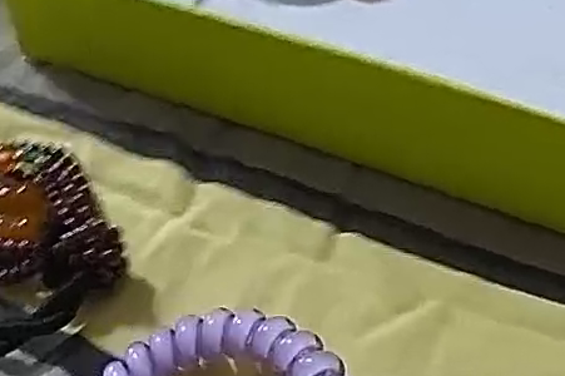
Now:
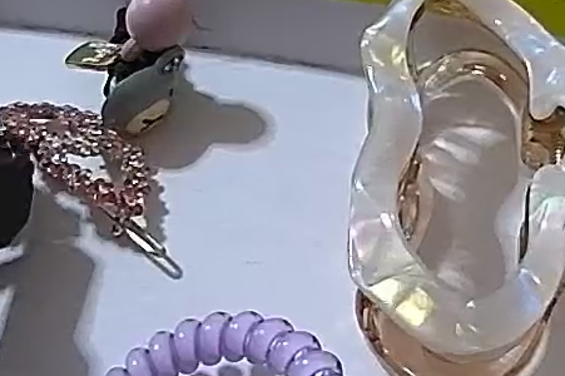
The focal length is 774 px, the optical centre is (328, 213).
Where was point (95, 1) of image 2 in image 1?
out of view
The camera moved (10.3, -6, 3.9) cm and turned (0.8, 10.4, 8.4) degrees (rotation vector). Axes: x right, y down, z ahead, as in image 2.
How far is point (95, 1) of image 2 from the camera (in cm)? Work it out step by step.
Match in image 1: out of view, so can't triangulate
Estimated depth ≈ 19.6 cm
